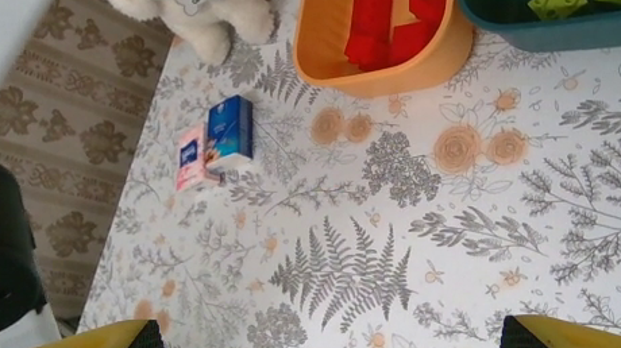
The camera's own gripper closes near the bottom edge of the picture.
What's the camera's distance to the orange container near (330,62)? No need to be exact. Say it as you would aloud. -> fifty-one centimetres
